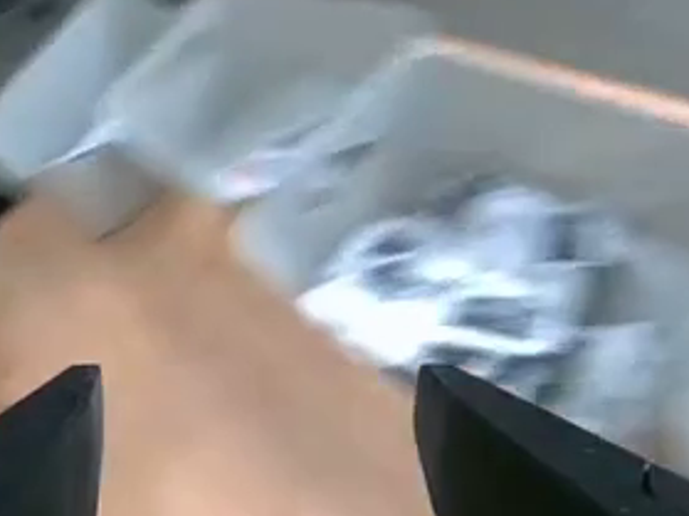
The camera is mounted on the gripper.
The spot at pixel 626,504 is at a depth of 2.8 inches.
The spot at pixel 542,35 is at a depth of 70.4 inches.
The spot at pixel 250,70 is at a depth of 22.5 inches.
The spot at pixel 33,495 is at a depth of 2.7 inches.
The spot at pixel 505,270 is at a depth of 14.8 inches.
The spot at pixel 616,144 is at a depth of 13.9 inches.
